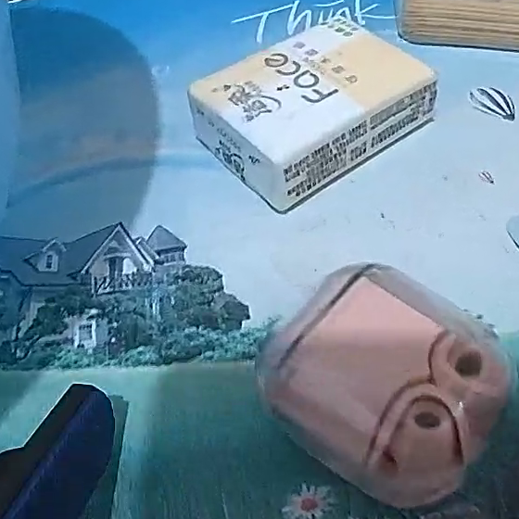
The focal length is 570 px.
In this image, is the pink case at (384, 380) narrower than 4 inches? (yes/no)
yes
